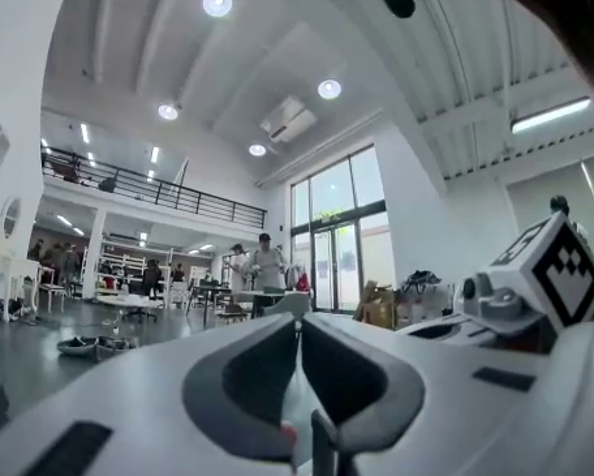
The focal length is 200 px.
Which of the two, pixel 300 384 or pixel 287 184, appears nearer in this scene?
pixel 300 384

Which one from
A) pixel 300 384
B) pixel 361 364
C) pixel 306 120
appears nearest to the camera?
pixel 361 364

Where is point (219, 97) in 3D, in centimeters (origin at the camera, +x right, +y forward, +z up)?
(-212.5, 432.0, 376.9)

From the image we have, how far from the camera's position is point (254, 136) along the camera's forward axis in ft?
18.661

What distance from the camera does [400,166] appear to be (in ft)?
12.604

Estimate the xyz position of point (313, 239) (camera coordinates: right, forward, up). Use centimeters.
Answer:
(50.4, 607.3, -4.6)

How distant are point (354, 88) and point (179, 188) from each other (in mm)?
5527

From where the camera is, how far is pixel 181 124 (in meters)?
4.767

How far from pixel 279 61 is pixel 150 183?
4.559 meters

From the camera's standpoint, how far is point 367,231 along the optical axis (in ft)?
15.542

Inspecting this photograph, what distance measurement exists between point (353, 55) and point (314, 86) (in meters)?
3.748

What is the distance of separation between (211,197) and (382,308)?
532.5 cm

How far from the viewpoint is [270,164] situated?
701.0cm

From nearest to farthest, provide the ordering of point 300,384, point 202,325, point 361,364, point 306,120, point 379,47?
1. point 361,364
2. point 379,47
3. point 300,384
4. point 202,325
5. point 306,120

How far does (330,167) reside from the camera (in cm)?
579.9

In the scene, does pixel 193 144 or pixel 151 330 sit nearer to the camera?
pixel 151 330

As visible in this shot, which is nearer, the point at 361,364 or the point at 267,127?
the point at 361,364

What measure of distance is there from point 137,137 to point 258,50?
12.656 feet

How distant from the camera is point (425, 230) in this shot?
3396 mm

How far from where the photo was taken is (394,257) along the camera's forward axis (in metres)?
3.810

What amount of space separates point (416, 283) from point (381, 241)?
166.7cm

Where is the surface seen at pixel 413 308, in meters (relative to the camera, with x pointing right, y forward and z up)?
(1.981, 3.016, -1.240)

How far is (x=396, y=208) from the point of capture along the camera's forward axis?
12.669ft
